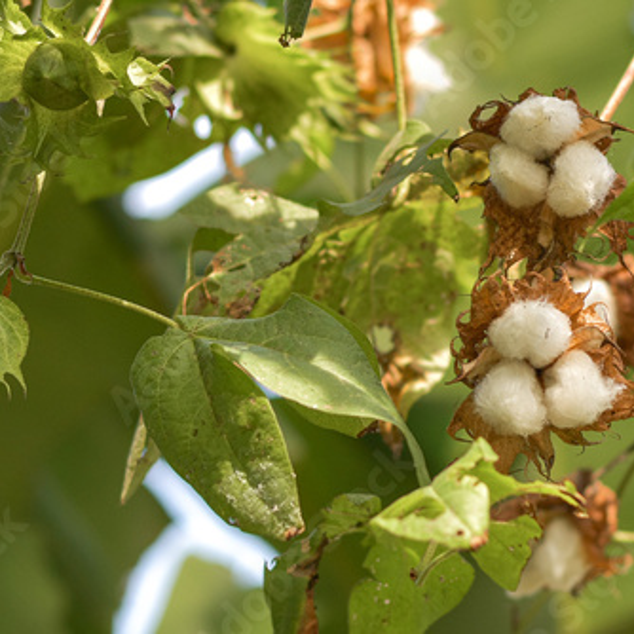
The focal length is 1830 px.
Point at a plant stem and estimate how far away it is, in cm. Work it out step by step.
Position in the image: (99, 298)
Edges: (21, 276), (179, 327)
Size in pixels = √((179 - 21)² + (327 - 276)²) = 166 px
Physical size ≈ 5.2 cm
Distance from the camera = focal length × physical size / size in pixels = 1830 × 5.2 / 166 = 57.3 cm
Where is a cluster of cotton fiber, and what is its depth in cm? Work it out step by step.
Position in the image: (540, 374)
Edges: (502, 314), (574, 428)
Size in pixels = √((574 - 502)² + (428 - 314)²) = 135 px
Physical size ≈ 4.2 cm
Distance from the camera = focal length × physical size / size in pixels = 1830 × 4.2 / 135 = 56.9 cm
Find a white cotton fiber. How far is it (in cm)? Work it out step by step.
Position in the image: (530, 333)
Edges: (488, 331), (572, 333)
Size in pixels = √((572 - 488)² + (333 - 331)²) = 84 px
Physical size ≈ 2.6 cm
Distance from the camera = focal length × physical size / size in pixels = 1830 × 2.6 / 84 = 56.6 cm
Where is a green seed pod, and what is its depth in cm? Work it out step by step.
Position in the image: (55, 76)
Edges: (50, 42), (59, 109)
Size in pixels = √((59 - 50)² + (109 - 42)²) = 68 px
Physical size ≈ 2.1 cm
Distance from the camera = focal length × physical size / size in pixels = 1830 × 2.1 / 68 = 56.5 cm
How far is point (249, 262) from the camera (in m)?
0.640
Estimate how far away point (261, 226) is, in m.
0.659
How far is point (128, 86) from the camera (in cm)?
56.6
